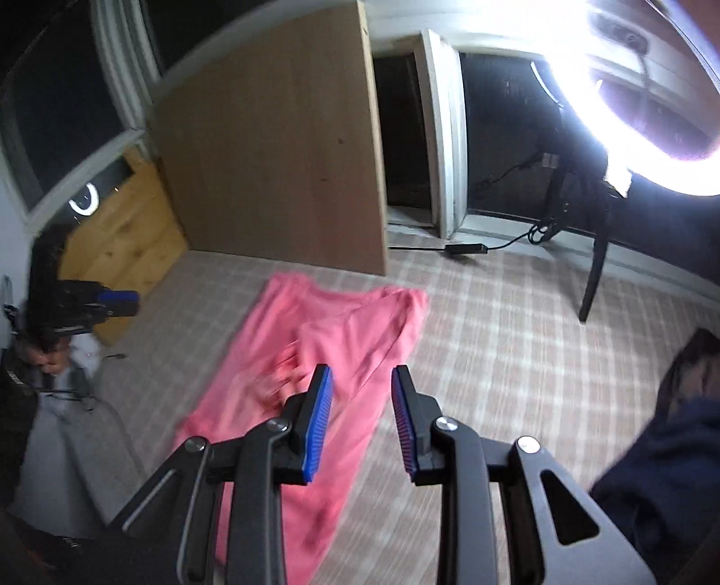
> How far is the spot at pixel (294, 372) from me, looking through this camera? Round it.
about 32 cm
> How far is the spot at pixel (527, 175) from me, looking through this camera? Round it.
about 38 cm
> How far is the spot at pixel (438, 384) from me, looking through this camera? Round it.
about 30 cm
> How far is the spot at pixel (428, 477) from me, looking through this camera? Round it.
about 6 cm
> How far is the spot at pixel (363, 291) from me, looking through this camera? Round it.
about 41 cm
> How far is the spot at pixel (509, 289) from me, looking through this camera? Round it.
about 36 cm
